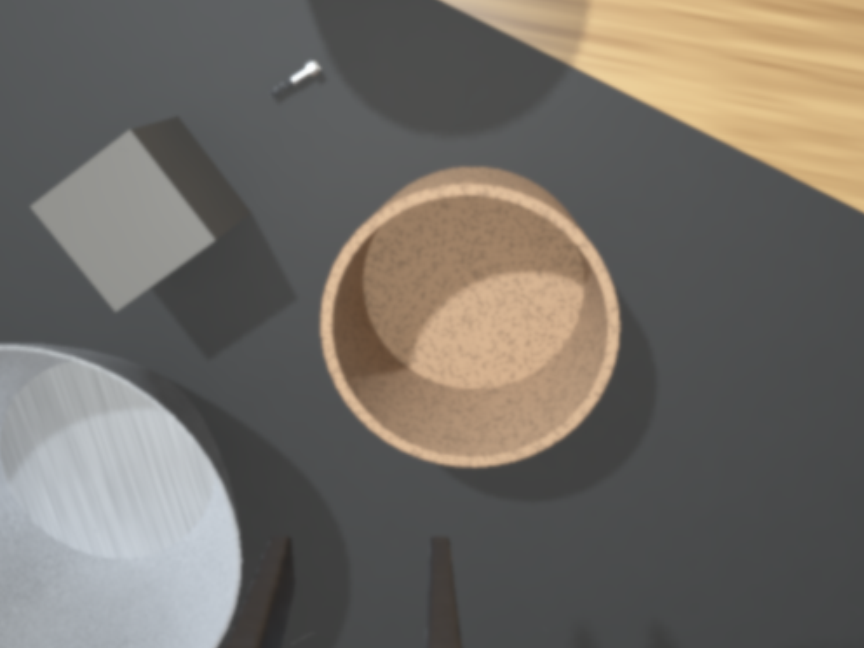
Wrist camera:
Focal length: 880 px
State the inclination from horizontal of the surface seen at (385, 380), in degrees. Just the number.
87
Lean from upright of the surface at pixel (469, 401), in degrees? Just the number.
3
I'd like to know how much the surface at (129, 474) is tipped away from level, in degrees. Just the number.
0
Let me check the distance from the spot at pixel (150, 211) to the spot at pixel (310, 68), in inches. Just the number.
2.8
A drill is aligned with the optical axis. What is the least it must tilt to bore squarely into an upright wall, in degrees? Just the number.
71
